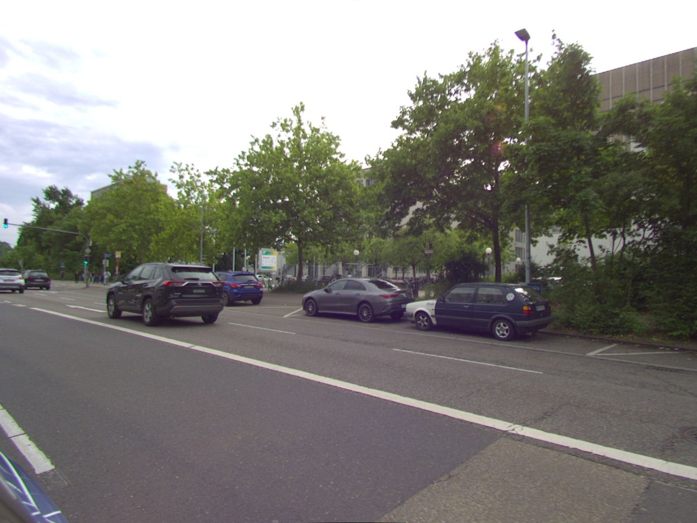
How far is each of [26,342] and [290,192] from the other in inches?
699

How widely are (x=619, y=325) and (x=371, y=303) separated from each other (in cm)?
689

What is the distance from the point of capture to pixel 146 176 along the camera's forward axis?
47684 mm

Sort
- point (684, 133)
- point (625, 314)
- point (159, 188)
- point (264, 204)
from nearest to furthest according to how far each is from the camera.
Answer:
point (684, 133) < point (625, 314) < point (264, 204) < point (159, 188)

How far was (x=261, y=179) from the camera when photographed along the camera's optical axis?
2869 cm

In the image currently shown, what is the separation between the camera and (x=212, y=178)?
30.0m

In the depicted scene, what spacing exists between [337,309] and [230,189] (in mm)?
18572

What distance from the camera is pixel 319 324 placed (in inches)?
590

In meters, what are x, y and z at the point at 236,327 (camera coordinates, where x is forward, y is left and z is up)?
(12.87, 3.27, -1.88)

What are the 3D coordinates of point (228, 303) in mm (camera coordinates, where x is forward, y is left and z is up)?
(11357, 3114, -1042)

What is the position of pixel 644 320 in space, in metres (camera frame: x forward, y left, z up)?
(10.55, -7.34, -1.43)

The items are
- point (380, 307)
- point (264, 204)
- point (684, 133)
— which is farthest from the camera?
point (264, 204)

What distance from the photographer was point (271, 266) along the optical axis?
69952mm

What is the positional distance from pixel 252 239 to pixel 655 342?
2544cm

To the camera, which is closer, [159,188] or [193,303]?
[193,303]

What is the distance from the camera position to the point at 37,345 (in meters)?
8.70

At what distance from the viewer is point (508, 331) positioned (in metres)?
10.4

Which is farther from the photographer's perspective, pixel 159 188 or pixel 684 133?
pixel 159 188

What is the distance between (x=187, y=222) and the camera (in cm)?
3618

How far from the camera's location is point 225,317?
444 inches

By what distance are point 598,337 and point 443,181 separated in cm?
837

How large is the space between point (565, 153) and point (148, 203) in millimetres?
46954

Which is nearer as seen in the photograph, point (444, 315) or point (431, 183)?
point (444, 315)
